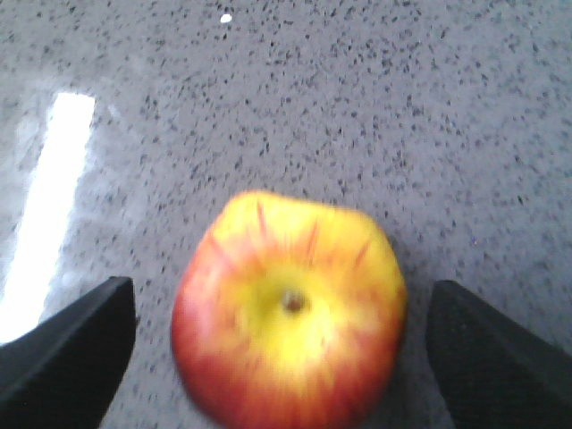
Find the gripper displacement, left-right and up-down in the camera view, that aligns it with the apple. Translate 0.1 centimeters to the right and 0.3 centimeters down.
